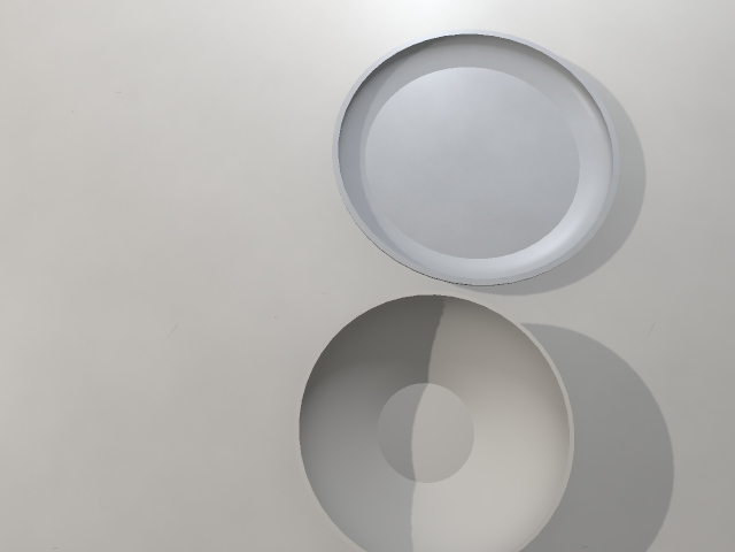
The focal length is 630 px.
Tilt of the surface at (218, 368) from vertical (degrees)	90
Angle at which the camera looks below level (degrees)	72
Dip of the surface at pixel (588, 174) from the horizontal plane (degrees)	20
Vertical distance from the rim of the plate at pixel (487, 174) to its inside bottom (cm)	1.3
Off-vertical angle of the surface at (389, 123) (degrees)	90
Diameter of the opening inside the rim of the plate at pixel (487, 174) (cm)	17.1
